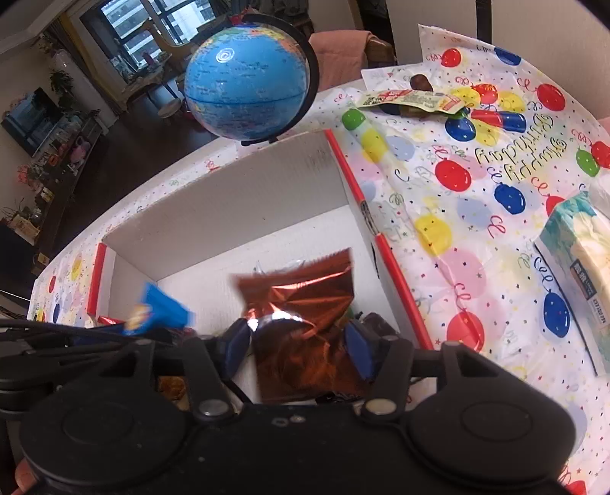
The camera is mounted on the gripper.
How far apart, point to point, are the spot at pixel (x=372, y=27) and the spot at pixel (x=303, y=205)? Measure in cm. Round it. 318
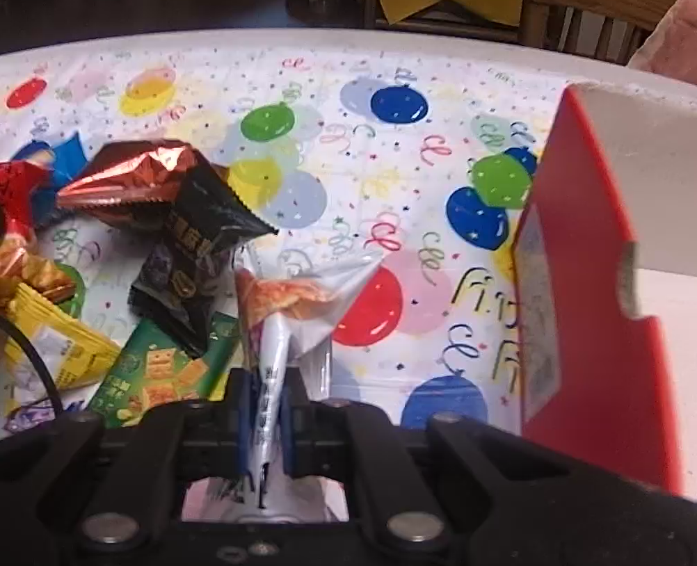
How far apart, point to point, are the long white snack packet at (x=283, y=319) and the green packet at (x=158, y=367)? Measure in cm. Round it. 11
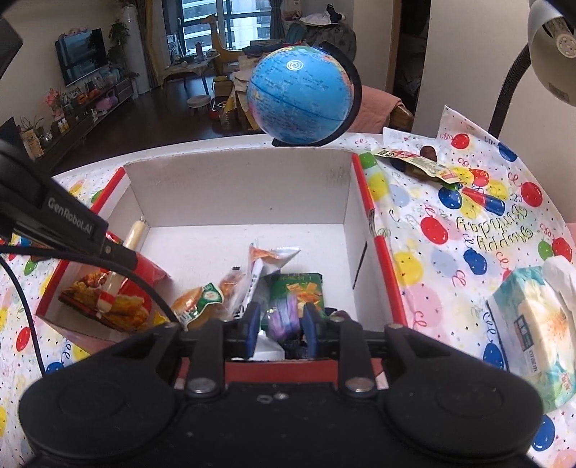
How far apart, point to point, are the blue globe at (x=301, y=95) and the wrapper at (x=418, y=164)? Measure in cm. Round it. 24
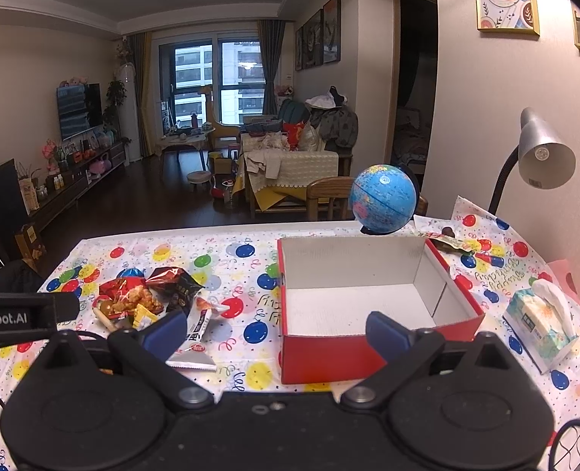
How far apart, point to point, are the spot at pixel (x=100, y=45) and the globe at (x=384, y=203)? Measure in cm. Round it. 481
